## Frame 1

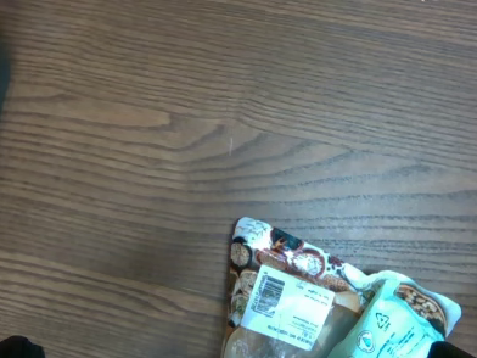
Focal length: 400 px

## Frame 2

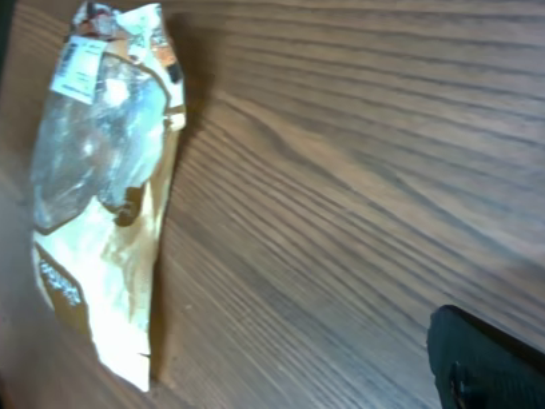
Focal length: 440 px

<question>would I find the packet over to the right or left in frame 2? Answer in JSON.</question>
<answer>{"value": "left"}</answer>
